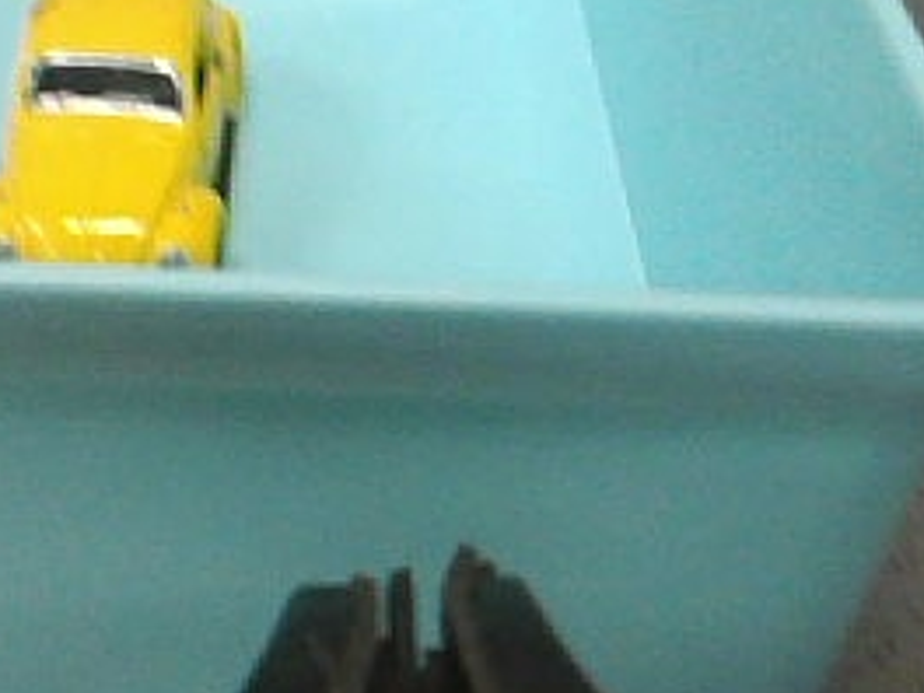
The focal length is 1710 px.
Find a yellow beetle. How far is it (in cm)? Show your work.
Location: (134, 57)
Opposite edges: (17, 101), (231, 133)
Size in pixels = √((231 - 17)² + (133 - 101)²) = 216 px
Real size ≈ 4.4 cm
Distance from the camera = focal length × real size / size in pixels = 1710 × 4.4 / 216 = 34.8 cm
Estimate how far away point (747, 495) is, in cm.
20.1
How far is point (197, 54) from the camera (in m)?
0.340
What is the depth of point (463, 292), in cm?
18.0
